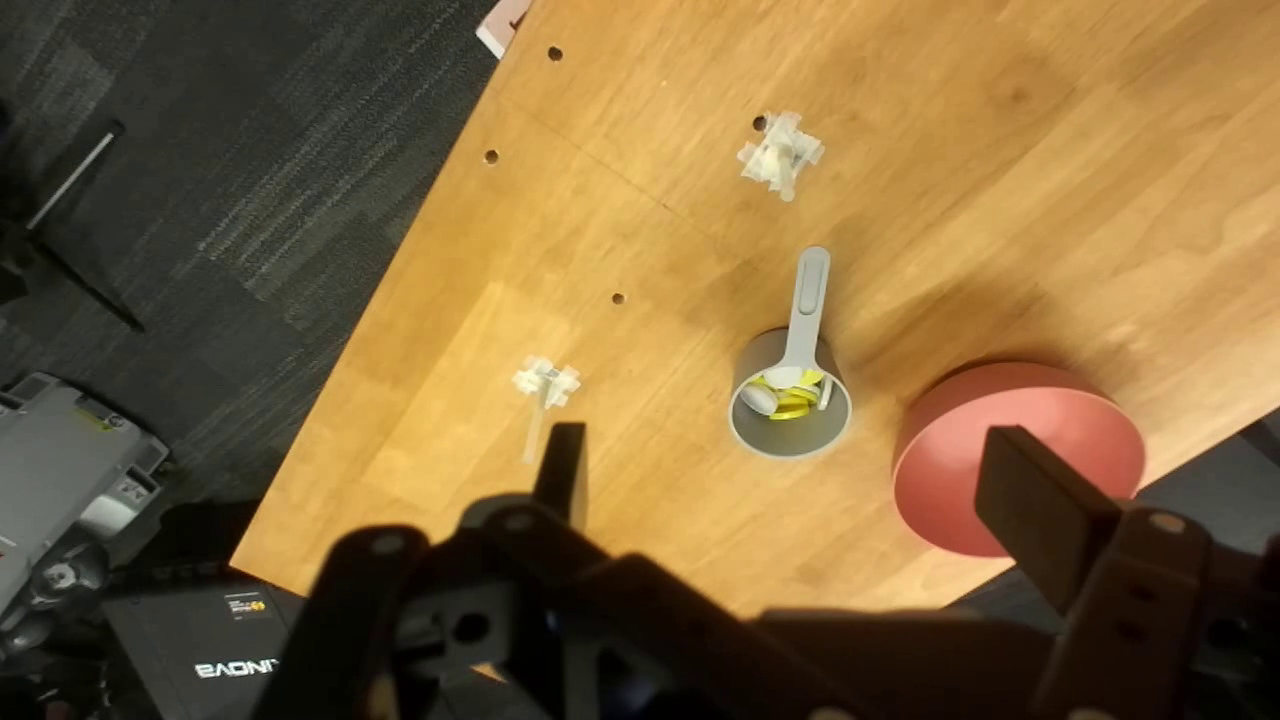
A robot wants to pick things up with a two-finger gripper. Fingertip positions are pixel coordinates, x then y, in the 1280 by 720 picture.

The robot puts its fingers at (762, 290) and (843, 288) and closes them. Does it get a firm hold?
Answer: Yes

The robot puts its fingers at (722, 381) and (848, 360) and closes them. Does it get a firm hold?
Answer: Yes

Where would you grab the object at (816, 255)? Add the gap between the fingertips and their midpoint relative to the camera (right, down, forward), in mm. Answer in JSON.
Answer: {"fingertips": [[767, 310], [833, 300]], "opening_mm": 44, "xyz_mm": [106, -39, 496]}

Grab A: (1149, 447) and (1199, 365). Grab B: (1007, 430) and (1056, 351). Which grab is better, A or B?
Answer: B

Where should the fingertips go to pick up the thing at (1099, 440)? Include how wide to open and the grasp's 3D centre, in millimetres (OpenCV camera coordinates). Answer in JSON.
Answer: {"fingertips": [[1028, 436], [1064, 354]], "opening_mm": 74, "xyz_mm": [284, 23, 518]}

